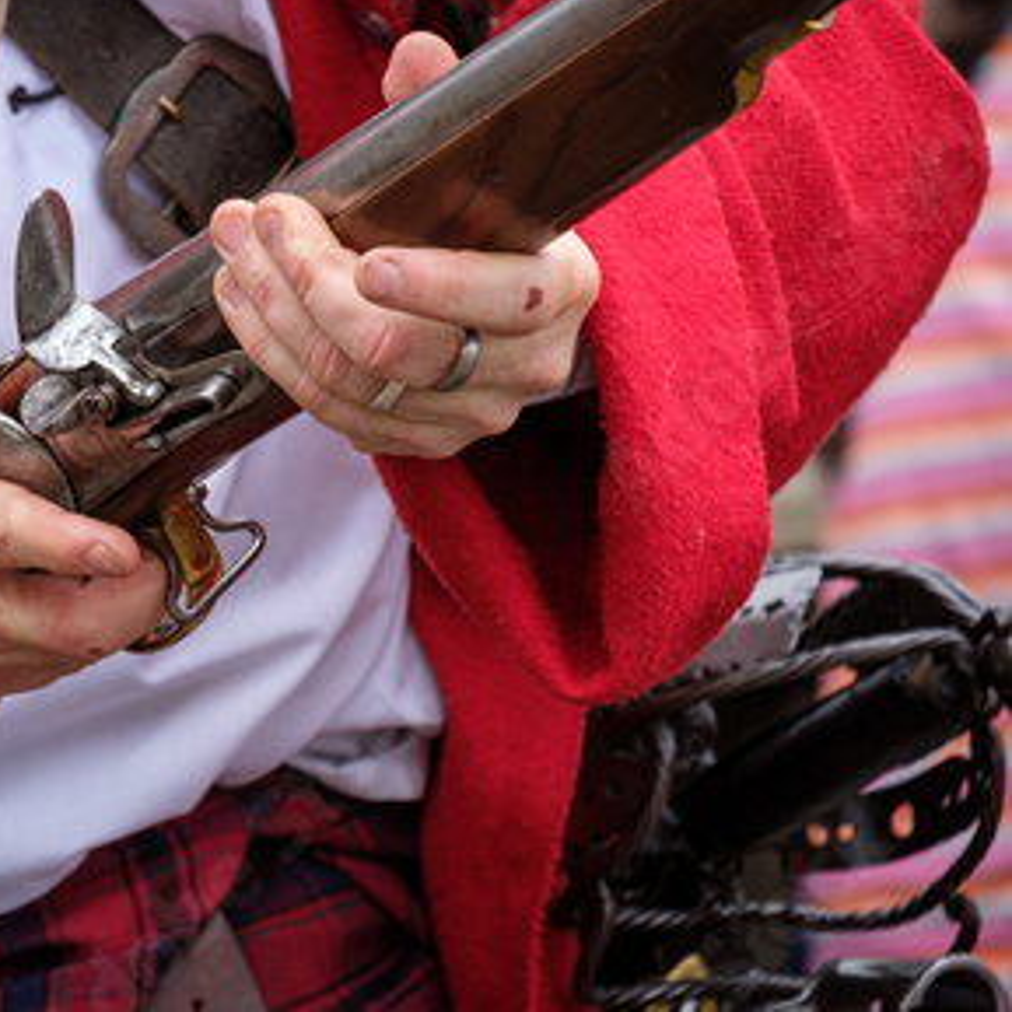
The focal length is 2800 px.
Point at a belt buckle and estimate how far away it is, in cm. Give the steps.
Pixel: (169, 110)
Edges: (117, 218), (236, 43)
Size in the image = √((236 - 117)² + (218 - 43)²) = 212 px
Actual size ≈ 7.2 cm
Distance = focal length × actual size / size in the image = 2800 × 7.2 / 212 = 95.1 cm
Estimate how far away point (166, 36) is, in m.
0.97
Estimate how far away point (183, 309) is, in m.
0.77
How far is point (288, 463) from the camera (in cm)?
98.9
